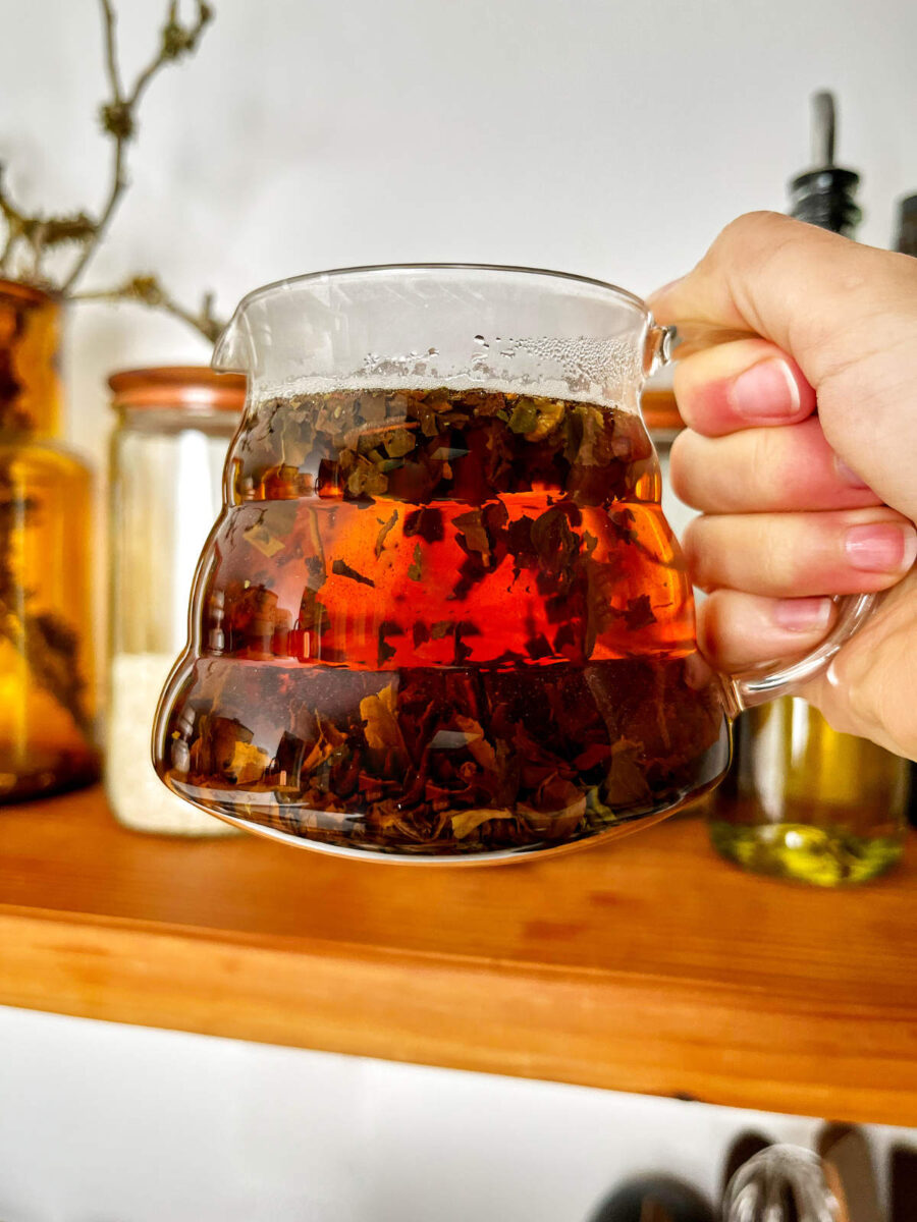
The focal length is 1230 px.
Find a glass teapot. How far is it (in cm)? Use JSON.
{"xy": [447, 578], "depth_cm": 21.6}
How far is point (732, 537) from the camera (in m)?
0.301
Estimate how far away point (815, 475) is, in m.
0.280
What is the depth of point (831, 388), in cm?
26.2
